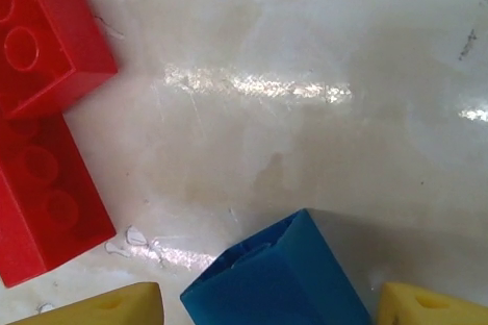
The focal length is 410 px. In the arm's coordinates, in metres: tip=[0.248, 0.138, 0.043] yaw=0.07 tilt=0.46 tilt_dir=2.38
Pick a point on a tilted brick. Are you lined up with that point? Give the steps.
Tilted brick: pixel (278, 310)
Spot straight below the gripper: (274, 295)
Offset right in the image ≈ 0.001 m
Offset up in the image ≈ -0.004 m
Image right, in the arm's axes = (cos(yaw), sin(yaw)) = (cos(0.07), sin(0.07)) = (0.998, 0.070)
Image up, in the arm's axes = (-sin(yaw), cos(yaw)) = (-0.070, 0.998)
Move = offset right × image right + offset up × image up = 0.001 × (0.998, 0.070) + (-0.004) × (-0.070, 0.998) = (0.001, -0.004) m
Goal = tip + move = (0.248, 0.138) + (0.001, -0.004) = (0.249, 0.134) m
Length of the move = √(0.001² + (-0.004)²) = 0.004 m
Lined up (within 0.02 m)? 0.004 < 0.02, so yes
